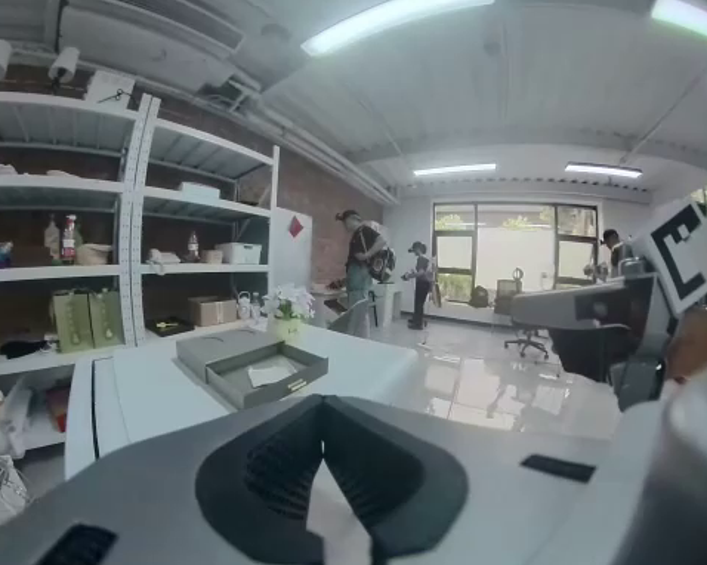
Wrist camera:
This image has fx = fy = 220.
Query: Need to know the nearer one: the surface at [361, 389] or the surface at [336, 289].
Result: Looks like the surface at [361, 389].
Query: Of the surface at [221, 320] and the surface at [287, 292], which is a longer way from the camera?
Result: The surface at [221, 320] is the farther one.
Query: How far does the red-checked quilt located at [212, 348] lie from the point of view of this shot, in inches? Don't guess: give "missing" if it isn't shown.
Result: missing
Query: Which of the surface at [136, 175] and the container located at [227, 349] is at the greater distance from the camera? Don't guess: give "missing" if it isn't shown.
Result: It would be the surface at [136, 175].
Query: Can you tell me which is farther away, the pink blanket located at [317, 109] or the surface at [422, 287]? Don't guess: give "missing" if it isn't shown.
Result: missing
